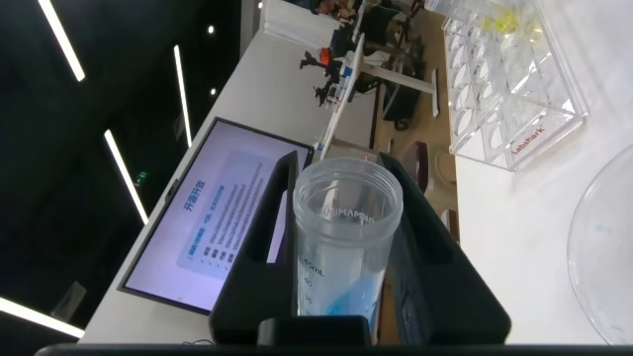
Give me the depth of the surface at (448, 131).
7.1 ft
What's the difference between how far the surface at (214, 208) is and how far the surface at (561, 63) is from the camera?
8.7 ft
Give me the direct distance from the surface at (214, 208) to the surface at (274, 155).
2.8 ft
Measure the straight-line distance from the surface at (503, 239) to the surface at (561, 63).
0.6 ft
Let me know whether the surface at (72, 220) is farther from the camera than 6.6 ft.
yes
